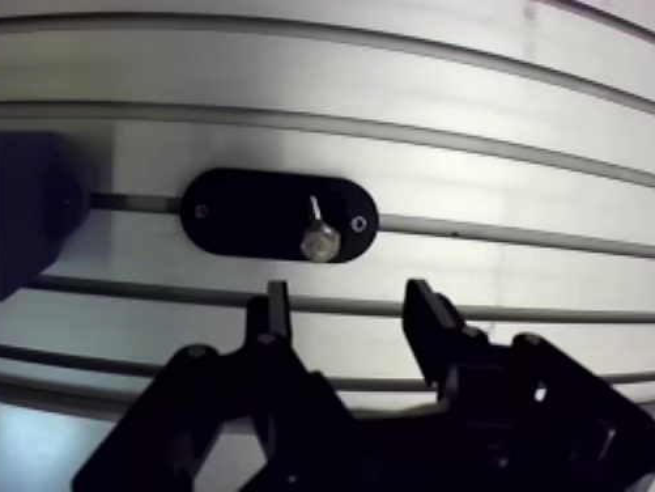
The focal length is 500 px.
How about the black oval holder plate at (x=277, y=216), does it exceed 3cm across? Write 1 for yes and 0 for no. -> 1
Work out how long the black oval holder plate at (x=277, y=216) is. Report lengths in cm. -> 10.6cm
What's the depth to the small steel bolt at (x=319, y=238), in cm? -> 21.7cm
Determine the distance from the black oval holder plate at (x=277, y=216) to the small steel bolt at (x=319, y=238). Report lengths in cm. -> 4.4cm
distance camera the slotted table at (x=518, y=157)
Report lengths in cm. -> 26.8cm
